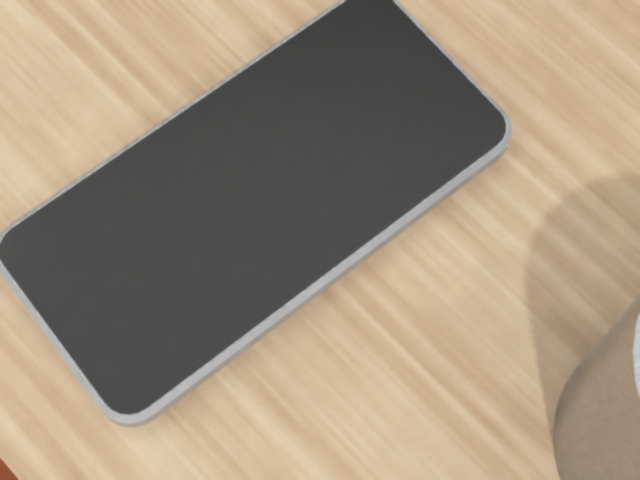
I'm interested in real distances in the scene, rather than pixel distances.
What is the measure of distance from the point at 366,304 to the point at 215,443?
0.056 metres

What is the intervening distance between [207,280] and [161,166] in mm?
37

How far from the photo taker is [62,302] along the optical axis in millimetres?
295

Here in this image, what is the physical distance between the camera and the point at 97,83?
329mm

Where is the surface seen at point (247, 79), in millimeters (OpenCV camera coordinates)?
(-21, -47, 320)

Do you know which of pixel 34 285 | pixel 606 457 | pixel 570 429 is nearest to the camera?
pixel 606 457

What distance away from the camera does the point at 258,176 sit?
12.16 inches

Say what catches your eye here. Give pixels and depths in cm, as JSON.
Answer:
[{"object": "phone", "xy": [249, 204], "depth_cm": 30.6}]

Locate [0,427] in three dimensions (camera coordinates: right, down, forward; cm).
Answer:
(-8.6, 5.0, 29.1)

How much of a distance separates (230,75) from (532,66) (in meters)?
0.092

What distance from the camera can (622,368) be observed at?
22.4 centimetres

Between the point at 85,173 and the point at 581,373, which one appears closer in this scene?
the point at 581,373

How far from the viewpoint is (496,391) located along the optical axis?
0.295 meters

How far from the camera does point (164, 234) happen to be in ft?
0.992

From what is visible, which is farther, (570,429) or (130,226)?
(130,226)

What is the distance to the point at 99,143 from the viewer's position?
0.322 metres

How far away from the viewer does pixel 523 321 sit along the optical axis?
30.2 cm

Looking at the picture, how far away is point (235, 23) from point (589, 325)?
141 mm
